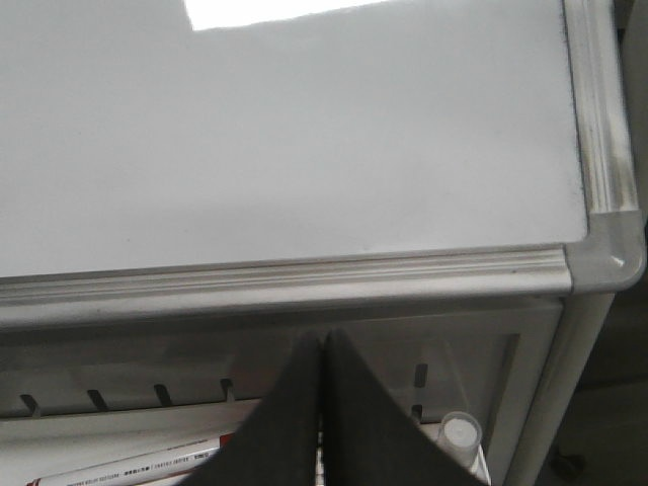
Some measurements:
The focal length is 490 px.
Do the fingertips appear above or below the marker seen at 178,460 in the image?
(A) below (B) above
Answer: (B)
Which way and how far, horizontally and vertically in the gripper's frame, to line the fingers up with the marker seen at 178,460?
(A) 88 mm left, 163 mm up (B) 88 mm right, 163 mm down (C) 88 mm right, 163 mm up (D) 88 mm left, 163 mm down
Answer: (D)
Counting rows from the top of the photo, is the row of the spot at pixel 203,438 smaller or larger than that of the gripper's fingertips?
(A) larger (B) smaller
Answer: (A)
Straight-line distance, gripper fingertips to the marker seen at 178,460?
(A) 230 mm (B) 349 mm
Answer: (A)
